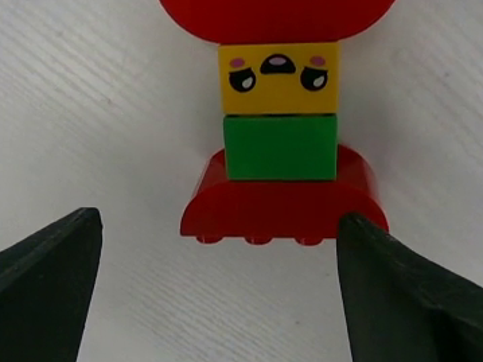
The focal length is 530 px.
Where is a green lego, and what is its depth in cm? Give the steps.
Pixel: (268, 147)
Edges: (225, 149), (337, 147)
Size in pixels = √((337 - 225)² + (149 - 147)²) = 112 px
Real size ≈ 3.1 cm
Depth = focal length · real size / size in pixels = 530 · 3.1 / 112 = 14.7 cm
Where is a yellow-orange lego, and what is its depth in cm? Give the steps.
Pixel: (268, 78)
Edges: (219, 78), (338, 78)
Size in pixels = 338 - 219 = 119 px
Real size ≈ 3.1 cm
Depth = focal length · real size / size in pixels = 530 · 3.1 / 119 = 13.8 cm
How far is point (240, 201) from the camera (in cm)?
15.5
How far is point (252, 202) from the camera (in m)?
0.15
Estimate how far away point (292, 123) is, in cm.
14.3
